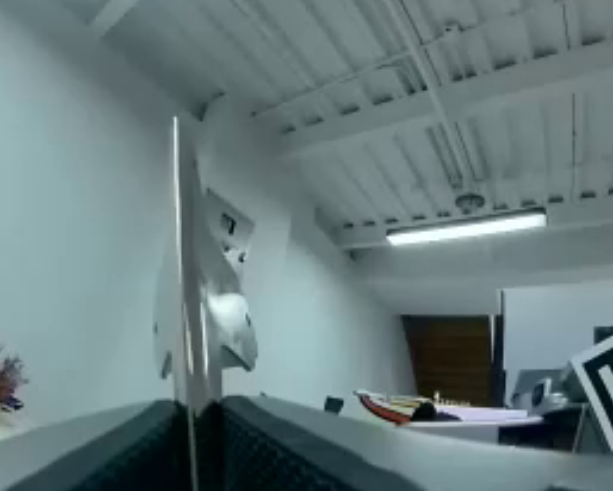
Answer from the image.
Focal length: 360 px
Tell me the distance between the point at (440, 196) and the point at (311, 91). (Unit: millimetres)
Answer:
1857 mm
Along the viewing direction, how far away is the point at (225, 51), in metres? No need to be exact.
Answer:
2.29 m
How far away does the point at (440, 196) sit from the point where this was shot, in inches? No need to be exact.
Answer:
147 in
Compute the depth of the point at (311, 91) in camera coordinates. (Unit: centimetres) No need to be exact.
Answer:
259 cm
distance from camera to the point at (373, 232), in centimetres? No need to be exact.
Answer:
451 cm
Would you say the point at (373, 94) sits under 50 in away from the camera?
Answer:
no
